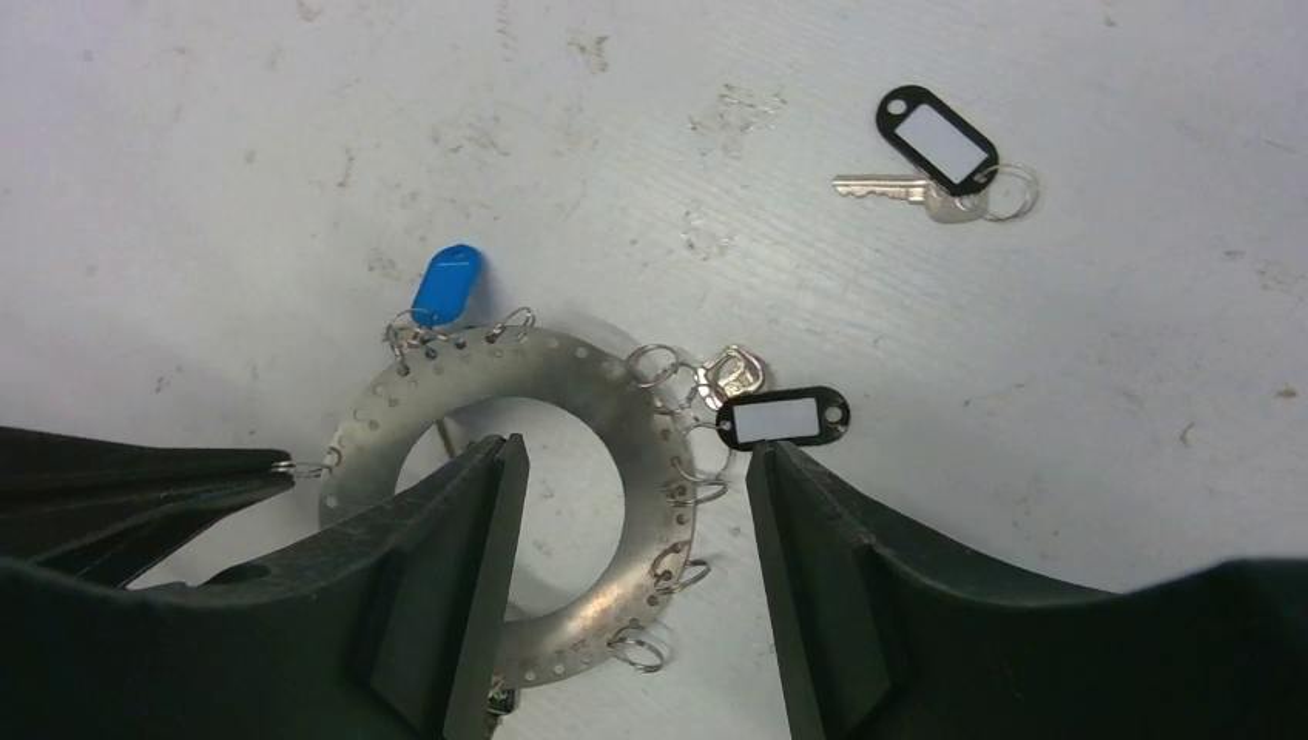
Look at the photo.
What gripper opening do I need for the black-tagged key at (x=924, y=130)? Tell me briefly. I'd put it at 2.3 cm.
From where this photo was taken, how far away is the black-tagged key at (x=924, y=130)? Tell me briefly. About 23.6 cm from the camera.
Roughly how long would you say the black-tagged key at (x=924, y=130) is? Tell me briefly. Approximately 4.8 cm.
